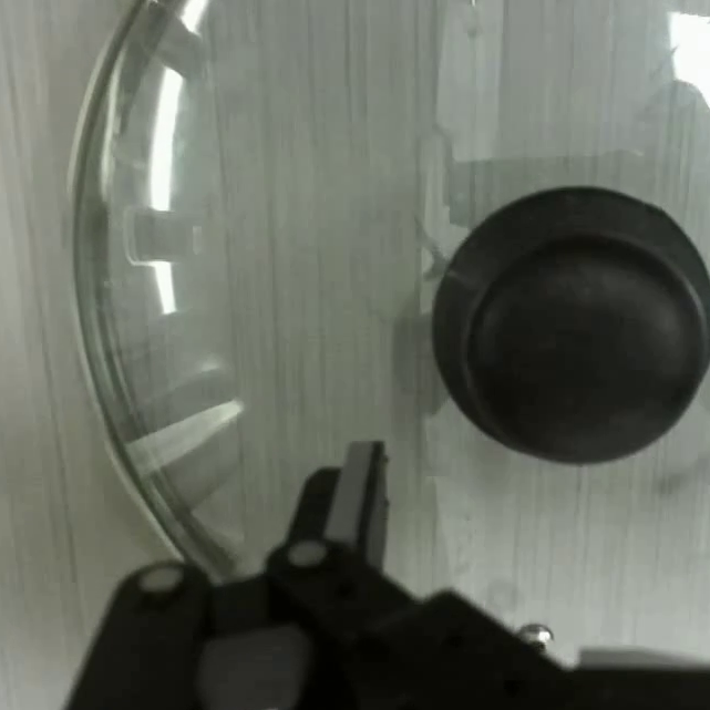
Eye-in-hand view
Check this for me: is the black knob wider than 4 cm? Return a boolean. true
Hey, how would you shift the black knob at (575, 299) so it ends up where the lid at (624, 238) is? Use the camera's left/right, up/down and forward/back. right: 0.9 cm, then up: 1.2 cm, then forward: 0.2 cm
